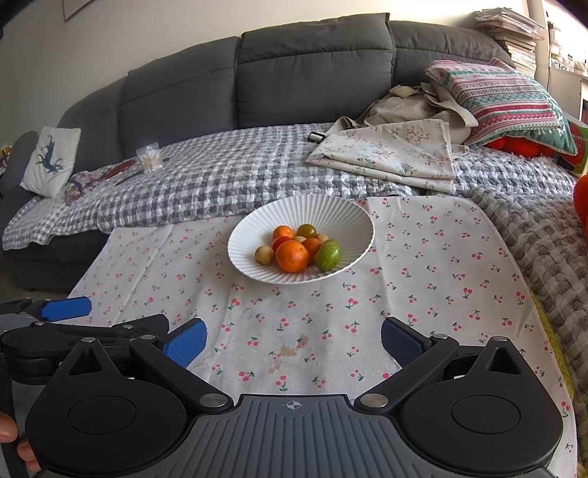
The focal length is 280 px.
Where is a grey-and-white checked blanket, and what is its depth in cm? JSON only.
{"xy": [523, 224], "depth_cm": 30.8}
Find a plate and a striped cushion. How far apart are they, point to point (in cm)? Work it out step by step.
Plate: pixel (337, 218), depth ≈ 43.8 cm
Striped cushion: pixel (507, 102), depth ≈ 43.4 cm
Offset in the image plane ≈ 54.0 cm
Depth offset = 43.8 − 43.4 = 0.4 cm
Straight-line distance = √(offset in the image plane² + depth offset²) = √(54.0² + 0.4²) = 54.0 cm
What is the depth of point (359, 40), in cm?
73.1
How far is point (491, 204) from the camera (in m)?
0.375
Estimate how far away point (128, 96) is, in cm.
93.9
